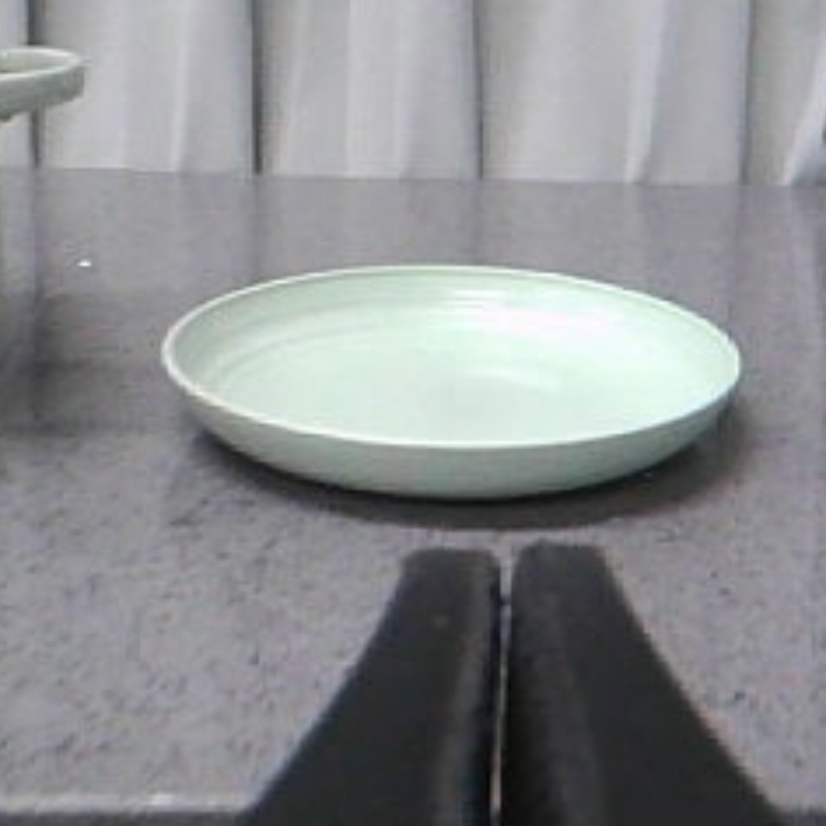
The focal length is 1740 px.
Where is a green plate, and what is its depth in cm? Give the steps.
Pixel: (407, 383)
Opposite edges: (176, 381), (733, 381)
Apparent size = 733 − 176 = 557 px
True size ≈ 18.9 cm
Distance = focal length × true size / apparent size = 1740 × 18.9 / 557 = 59.0 cm
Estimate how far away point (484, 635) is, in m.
0.102
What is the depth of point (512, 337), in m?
0.671
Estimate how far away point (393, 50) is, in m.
0.988
